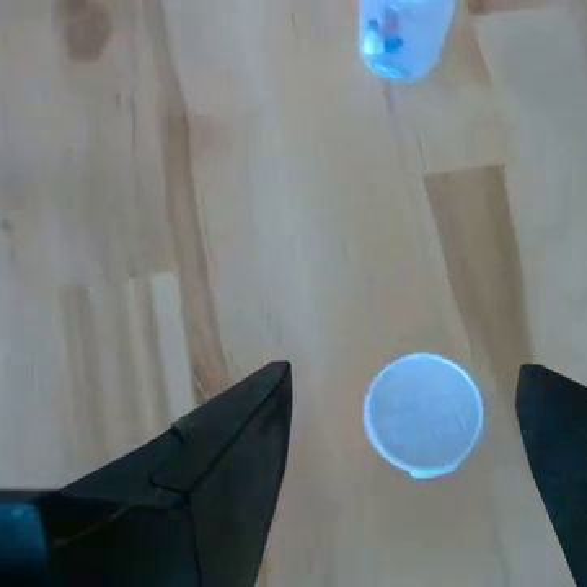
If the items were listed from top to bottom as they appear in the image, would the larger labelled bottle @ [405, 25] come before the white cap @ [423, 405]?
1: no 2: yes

2

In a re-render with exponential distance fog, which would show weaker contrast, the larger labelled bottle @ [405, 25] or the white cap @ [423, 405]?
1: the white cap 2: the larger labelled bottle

2

